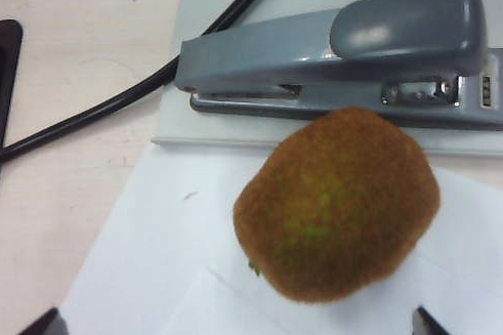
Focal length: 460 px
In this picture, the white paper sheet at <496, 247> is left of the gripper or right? right
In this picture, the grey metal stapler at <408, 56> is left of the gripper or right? right
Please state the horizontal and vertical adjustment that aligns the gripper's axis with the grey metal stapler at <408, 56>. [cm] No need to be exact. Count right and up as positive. (5, 3)
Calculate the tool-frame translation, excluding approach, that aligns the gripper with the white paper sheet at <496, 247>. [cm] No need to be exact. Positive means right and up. (9, -4)
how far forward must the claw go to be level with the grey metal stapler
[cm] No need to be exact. 7
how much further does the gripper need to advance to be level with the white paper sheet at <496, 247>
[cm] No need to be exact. 6
